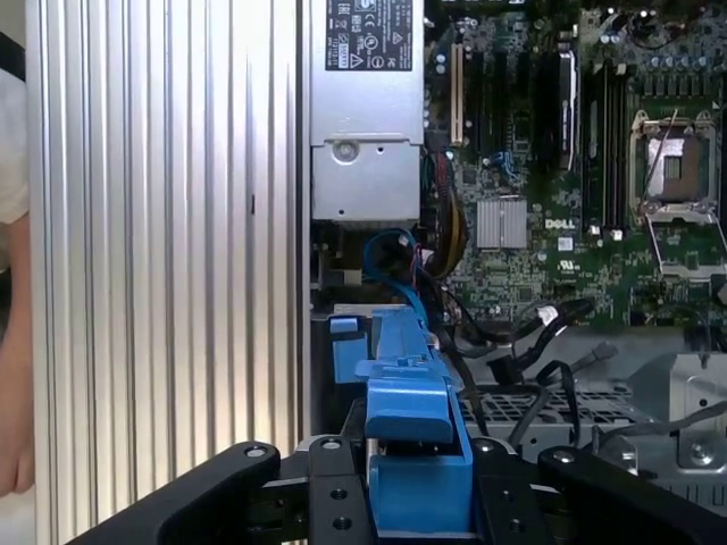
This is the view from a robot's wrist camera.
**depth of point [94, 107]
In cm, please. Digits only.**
42.5

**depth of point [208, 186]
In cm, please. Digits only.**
43.2

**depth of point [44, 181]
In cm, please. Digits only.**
43.1

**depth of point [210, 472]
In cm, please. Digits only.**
9.6

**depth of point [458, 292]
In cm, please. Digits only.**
40.4

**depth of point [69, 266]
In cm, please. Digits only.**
43.4

